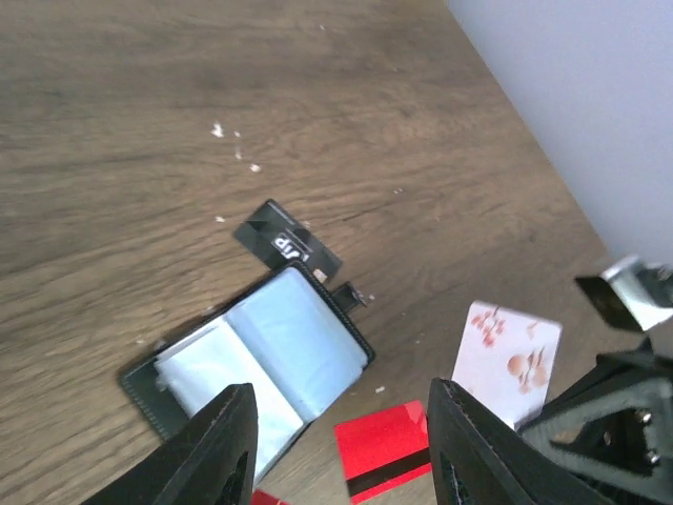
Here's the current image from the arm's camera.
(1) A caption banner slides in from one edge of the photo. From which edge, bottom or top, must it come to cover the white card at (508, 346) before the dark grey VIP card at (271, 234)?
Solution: Bottom.
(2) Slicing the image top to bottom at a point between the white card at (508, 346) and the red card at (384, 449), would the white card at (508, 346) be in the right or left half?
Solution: Right.
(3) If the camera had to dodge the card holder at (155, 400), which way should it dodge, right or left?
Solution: Right.
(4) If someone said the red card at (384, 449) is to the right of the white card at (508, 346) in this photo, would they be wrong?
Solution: Yes.
